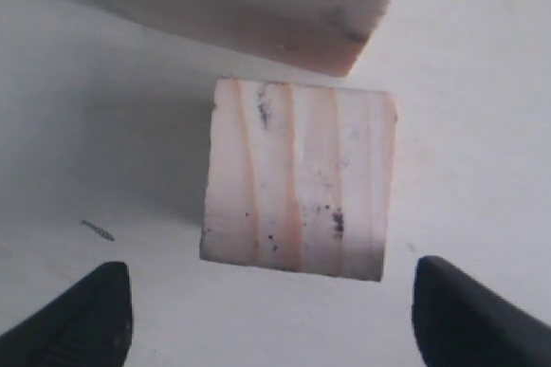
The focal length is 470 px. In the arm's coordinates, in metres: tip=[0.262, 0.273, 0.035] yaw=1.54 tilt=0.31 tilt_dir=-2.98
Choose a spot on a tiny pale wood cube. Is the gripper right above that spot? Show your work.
Tiny pale wood cube: at (299, 193)
Going straight down, the gripper lands at: (277, 247)
Error right in the image: about 0.006 m
Error up in the image: about 0.025 m
Image right, in the arm's axes = (cos(yaw), sin(yaw)) = (cos(1.54), sin(1.54)) = (0.031, 1.000)
Image up, in the arm's axes = (-sin(yaw), cos(yaw)) = (-1.000, 0.031)
Move = error right * image right + error up * image up = 0.006 * (0.031, 1.000) + 0.025 * (-1.000, 0.031) = (-0.025, 0.007) m
Goal = tip + move = (0.262, 0.273) + (-0.025, 0.007) = (0.237, 0.280) m
Length of the move = sqrt((-0.025)^2 + 0.007^2) = 0.026 m
Lined up (within 0.02 m)? 0.026 >= 0.02, so no
